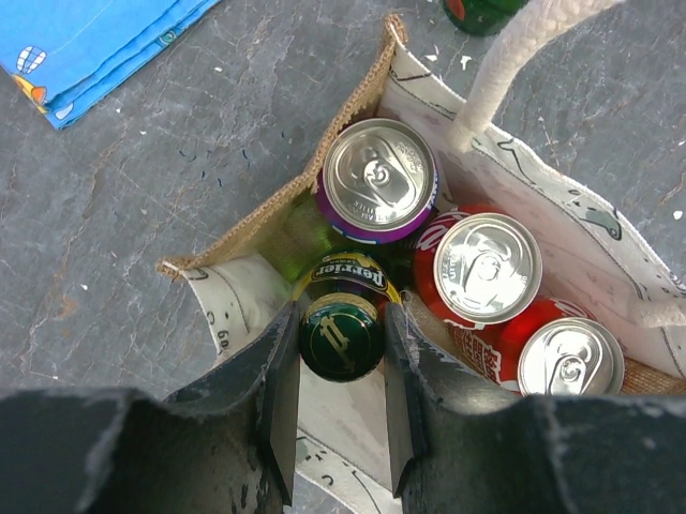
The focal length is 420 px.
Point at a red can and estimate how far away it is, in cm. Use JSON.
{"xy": [494, 348], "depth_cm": 21.8}
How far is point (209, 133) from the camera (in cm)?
30.8
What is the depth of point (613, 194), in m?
0.318
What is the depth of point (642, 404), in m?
0.034
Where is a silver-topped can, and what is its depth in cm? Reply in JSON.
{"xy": [377, 179], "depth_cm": 19.9}
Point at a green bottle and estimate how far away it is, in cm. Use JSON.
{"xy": [475, 16], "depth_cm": 28.1}
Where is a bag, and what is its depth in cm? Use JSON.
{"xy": [601, 267], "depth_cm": 19.9}
